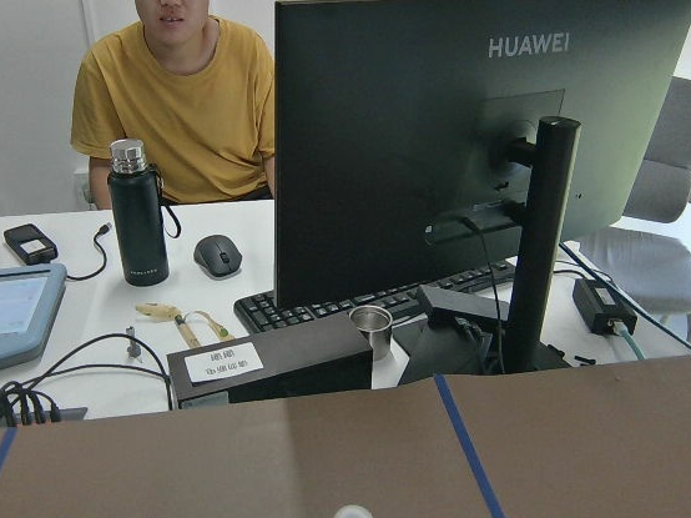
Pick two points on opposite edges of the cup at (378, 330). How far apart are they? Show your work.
Real size ~ 6.6 cm
Opposite edges: (364, 305), (389, 349)
Apparent size = sqrt((389 - 364)**2 + (349 - 305)**2) = 51 px
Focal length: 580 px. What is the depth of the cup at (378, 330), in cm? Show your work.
Distance from the camera = focal length * real size / apparent size = 580 * 6.6 / 51 = 75.1 cm
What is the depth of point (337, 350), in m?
0.67
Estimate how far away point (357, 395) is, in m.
0.56
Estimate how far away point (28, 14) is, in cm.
206.3
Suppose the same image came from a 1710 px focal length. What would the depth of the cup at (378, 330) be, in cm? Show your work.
Distance from the camera = focal length * real size / apparent size = 1710 * 6.6 / 51 = 221.3 cm
